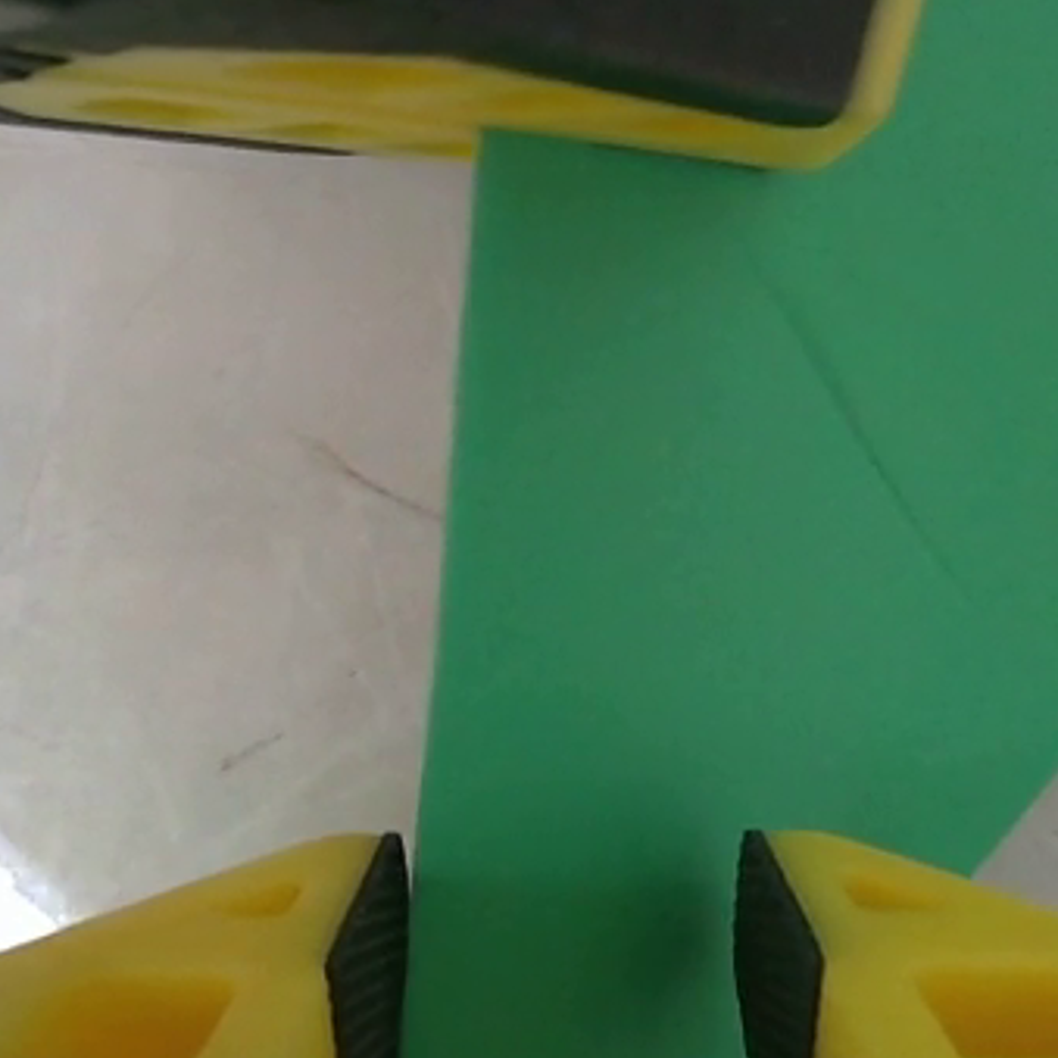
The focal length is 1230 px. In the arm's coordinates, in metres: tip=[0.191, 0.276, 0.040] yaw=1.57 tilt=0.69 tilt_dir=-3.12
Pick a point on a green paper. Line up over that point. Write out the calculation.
Green paper: at (831, 460)
Going straight down, the gripper lands at: (580, 863)
Error right in the picture ≈ 0.027 m
Error up in the picture ≈ 0.039 m
Picture right, in the arm's axes = (cos(yaw), sin(yaw)) = (cos(1.57), sin(1.57)) = (0.001, 1.000)
Picture up, in the arm's axes = (-sin(yaw), cos(yaw)) = (-1.000, 0.001)
Move = error right × picture right + error up × picture up = 0.027 × (0.001, 1.000) + 0.039 × (-1.000, 0.001) = (-0.039, 0.027) m
Target = tip + move = (0.191, 0.276) + (-0.039, 0.027) = (0.152, 0.303) m
Length of the move = √((-0.039)² + 0.027²) = 0.047 m
Lined up already (within 0.02 m)? 0.047 ≥ 0.02, so no
